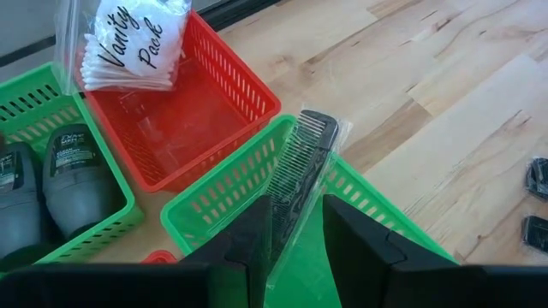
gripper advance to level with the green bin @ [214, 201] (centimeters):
8
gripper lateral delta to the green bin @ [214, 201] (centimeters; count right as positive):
-5
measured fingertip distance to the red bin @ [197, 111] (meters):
0.19
